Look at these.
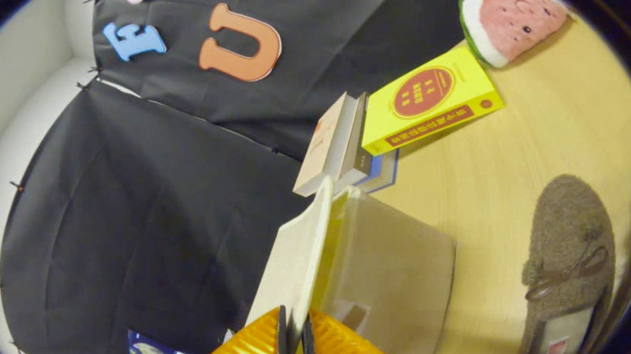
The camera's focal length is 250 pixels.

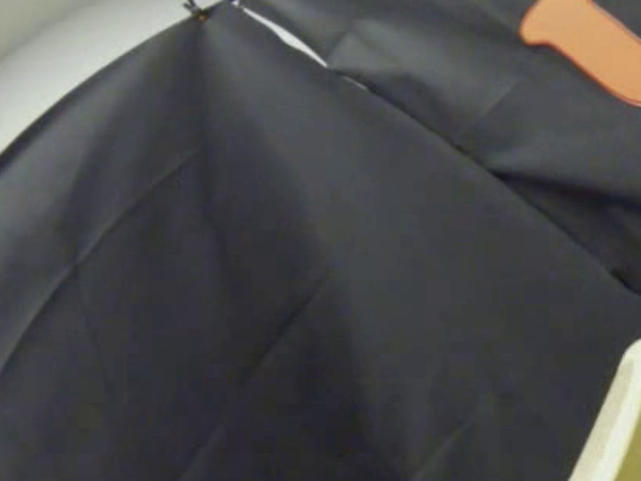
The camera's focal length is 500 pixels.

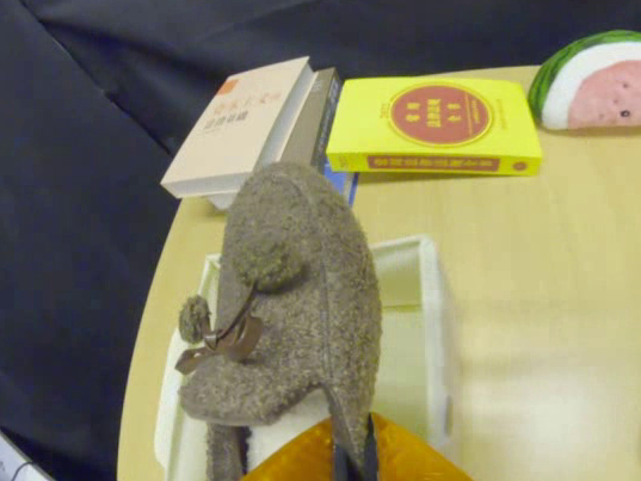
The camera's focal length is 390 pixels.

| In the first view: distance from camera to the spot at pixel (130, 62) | 827 mm |
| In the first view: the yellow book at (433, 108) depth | 347 mm |
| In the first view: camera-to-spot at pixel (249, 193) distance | 997 mm |
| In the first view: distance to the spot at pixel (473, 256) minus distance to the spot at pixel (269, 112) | -736 mm |
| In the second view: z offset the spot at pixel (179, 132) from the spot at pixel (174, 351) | 219 mm |
